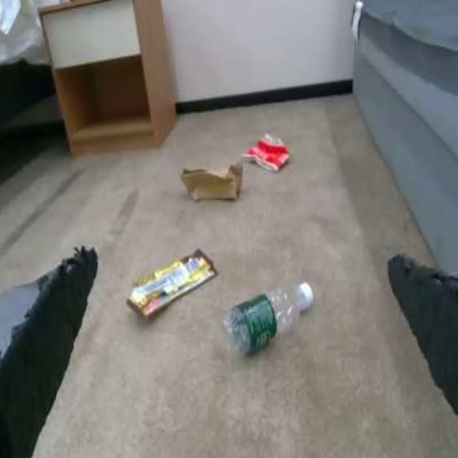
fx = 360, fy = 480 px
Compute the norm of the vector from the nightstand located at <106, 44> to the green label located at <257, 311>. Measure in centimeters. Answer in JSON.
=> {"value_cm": 113.8}
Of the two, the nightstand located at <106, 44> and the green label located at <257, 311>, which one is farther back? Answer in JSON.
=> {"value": "nightstand"}
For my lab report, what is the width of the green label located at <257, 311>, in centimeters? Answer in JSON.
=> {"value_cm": 4.9}
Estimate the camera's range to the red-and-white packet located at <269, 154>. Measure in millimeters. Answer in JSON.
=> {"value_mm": 1170}
